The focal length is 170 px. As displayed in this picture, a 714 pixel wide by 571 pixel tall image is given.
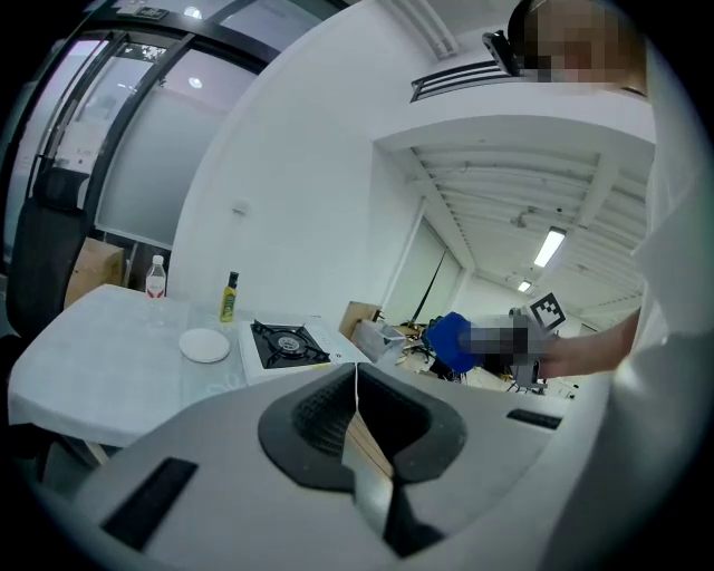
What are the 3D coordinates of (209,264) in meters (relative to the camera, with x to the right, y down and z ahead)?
(-1.025, -0.126, 0.968)

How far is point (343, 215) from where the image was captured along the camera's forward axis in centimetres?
152.7

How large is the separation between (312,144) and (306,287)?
124.0 centimetres

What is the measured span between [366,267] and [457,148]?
1.68 metres

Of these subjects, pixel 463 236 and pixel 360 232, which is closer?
pixel 360 232

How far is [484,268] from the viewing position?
466.2 cm

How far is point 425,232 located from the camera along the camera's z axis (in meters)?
2.88

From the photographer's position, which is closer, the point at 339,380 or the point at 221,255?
the point at 339,380

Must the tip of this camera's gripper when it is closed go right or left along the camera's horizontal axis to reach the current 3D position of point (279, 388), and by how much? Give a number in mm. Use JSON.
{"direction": "left", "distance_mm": 46}

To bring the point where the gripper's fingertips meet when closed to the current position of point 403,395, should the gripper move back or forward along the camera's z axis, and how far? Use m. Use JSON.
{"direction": "back", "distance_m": 0.041}

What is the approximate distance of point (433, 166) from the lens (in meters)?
1.82

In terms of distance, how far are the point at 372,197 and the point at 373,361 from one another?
180.4 centimetres

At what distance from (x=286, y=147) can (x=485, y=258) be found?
16.328ft

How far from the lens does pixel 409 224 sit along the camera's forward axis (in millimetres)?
2243

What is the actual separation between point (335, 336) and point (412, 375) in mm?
821

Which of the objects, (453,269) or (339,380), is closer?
(339,380)

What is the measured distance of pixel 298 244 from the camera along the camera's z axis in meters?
1.35

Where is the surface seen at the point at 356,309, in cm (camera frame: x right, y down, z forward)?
(2.3, 33.1, 205.0)

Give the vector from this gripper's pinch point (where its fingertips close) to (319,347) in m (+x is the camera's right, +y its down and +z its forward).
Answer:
(-0.129, 0.171, 0.444)

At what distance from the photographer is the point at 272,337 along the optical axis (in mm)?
497

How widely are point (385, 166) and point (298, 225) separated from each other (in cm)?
119.6

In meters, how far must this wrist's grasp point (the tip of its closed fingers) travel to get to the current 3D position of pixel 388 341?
1.80

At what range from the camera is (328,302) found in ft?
5.78

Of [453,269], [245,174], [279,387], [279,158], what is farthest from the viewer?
[453,269]

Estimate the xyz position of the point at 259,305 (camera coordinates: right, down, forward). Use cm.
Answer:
(-79.8, 18.8, 129.6)

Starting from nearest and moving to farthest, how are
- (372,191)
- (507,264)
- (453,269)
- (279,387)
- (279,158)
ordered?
(279,387) < (279,158) < (372,191) < (507,264) < (453,269)

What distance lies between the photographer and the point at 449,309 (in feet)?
16.22
